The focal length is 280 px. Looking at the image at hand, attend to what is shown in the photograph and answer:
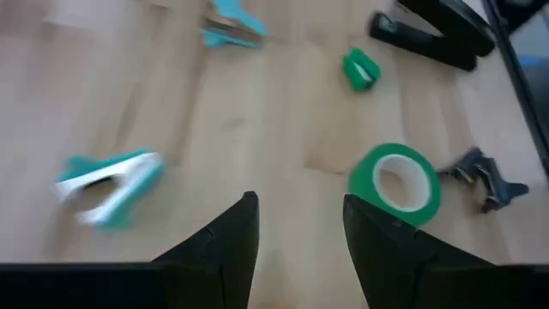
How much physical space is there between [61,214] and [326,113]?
0.754ft

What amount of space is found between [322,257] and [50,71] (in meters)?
0.273

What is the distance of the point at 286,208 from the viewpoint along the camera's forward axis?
0.226 m

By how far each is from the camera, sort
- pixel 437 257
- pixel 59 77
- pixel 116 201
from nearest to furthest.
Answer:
pixel 437 257 < pixel 116 201 < pixel 59 77

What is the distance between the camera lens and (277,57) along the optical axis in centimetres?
28.7

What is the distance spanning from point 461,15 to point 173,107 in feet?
0.942

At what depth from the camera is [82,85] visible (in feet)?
0.765

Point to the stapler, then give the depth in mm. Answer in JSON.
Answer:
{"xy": [426, 37], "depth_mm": 304}

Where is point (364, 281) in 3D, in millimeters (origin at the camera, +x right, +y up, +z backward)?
(28, -39, -88)

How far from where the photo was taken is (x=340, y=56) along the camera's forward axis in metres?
0.307

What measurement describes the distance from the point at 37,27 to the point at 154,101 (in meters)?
0.129

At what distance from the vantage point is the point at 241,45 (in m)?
0.280

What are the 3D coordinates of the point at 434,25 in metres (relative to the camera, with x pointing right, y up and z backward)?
(0.163, 0.137, -0.284)

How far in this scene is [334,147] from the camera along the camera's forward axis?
0.259 meters

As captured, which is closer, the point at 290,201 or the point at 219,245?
the point at 219,245

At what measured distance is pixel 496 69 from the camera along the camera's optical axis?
355 millimetres

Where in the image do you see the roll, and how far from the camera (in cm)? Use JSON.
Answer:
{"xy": [396, 182], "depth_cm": 25.7}

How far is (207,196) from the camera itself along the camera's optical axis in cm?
21.6

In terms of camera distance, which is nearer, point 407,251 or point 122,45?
point 407,251
